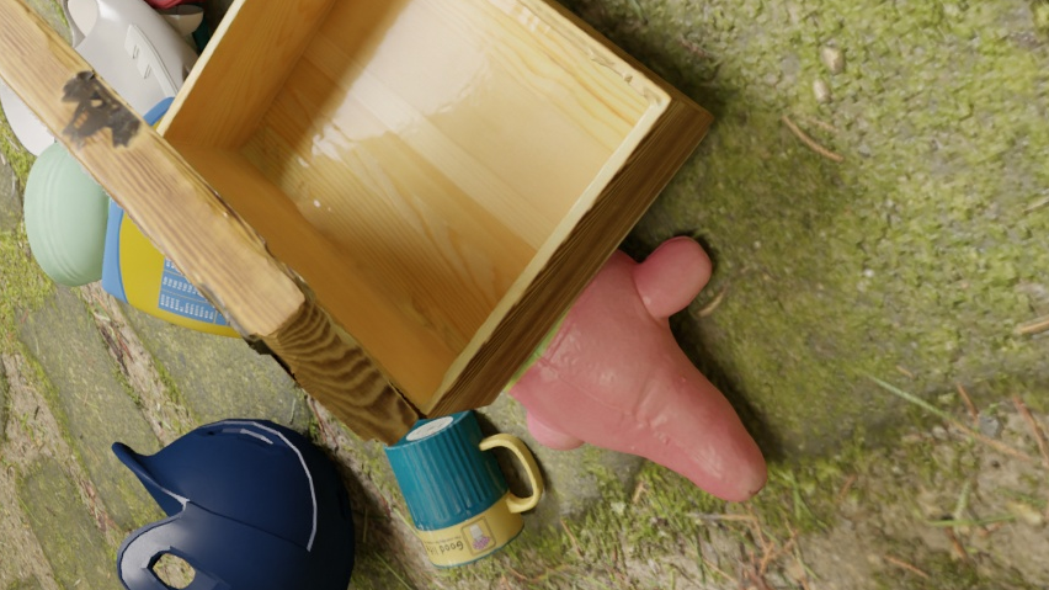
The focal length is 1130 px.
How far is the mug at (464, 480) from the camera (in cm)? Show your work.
Edge pixels: (444, 416), (496, 551)
Actual size ≈ 11.7 cm
Size in the image = √((496 - 444)² + (551 - 416)²) = 145 px
Distance = focal length × actual size / size in the image = 1130 × 11.7 / 145 = 91.2 cm
